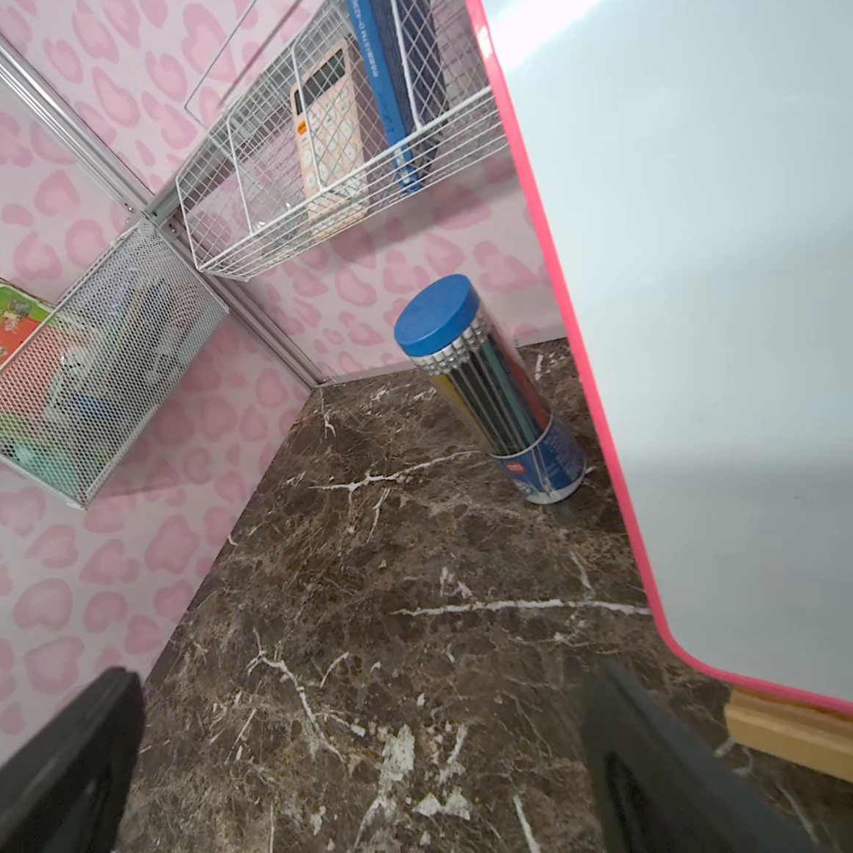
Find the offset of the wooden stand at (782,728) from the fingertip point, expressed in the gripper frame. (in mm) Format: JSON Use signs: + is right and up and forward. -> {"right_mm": 193, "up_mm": -130, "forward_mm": 79}
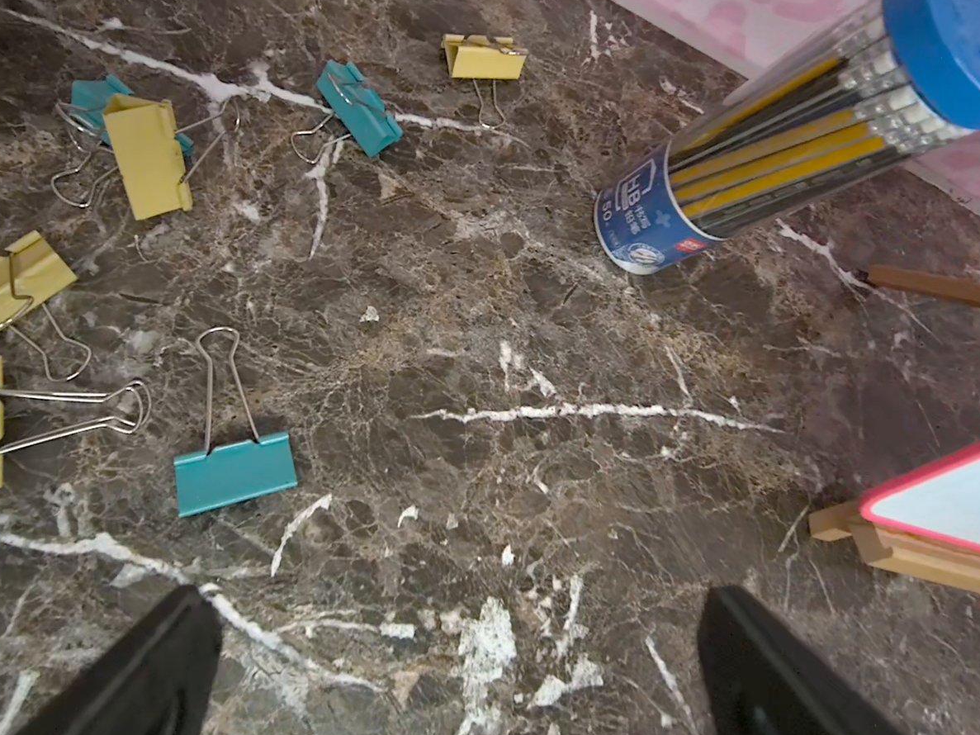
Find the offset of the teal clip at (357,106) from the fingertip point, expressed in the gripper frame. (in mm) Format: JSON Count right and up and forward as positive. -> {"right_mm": -57, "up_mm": 37, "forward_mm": 264}
